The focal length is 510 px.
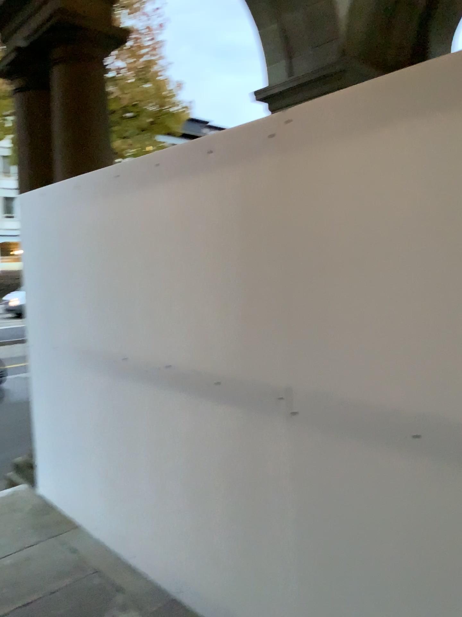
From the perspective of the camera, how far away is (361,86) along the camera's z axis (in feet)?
5.13

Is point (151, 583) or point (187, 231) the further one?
point (151, 583)

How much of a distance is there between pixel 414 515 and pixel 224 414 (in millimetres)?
877

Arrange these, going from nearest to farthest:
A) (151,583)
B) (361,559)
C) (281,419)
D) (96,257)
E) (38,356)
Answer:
(361,559) → (281,419) → (151,583) → (96,257) → (38,356)

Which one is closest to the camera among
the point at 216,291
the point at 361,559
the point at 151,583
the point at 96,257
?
the point at 361,559

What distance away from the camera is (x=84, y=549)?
2.83m

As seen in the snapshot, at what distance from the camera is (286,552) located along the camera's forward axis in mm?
1944

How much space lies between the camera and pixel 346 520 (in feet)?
5.65

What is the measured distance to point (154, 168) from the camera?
244 centimetres

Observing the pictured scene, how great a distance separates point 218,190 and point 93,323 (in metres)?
1.31

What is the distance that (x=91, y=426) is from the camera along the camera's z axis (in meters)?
3.14

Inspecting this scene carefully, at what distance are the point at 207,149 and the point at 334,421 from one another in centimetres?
120

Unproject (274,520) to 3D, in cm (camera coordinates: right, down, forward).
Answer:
(17, 85, 198)

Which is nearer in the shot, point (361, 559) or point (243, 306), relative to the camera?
point (361, 559)

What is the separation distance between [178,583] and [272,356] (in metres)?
1.34

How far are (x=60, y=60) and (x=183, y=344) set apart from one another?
2.38 metres

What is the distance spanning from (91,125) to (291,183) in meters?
1.96

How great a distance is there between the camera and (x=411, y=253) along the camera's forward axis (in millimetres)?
1478

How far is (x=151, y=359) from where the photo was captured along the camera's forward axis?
101 inches

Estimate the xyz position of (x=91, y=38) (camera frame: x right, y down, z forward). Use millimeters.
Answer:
(-886, -1680, 3264)

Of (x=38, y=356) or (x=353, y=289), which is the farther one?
(x=38, y=356)

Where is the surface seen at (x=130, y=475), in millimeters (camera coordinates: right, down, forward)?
(-550, 950, 2807)

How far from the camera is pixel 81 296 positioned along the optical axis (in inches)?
121
